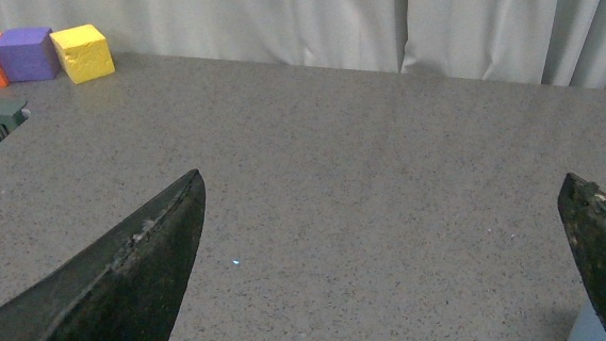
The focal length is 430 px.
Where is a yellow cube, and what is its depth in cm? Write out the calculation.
Position in the image: (83, 52)
Edges: (75, 26), (91, 80)
Size in pixels = sqrt((91 - 75)**2 + (80 - 26)**2) = 56 px
True size ~ 8.3 cm
Distance from the camera = focal length * true size / size in pixels = 430 * 8.3 / 56 = 63.7 cm
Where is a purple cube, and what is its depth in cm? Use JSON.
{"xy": [28, 52], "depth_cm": 59.4}
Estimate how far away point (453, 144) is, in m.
0.55
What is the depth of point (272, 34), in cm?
66.3
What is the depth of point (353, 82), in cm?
67.1
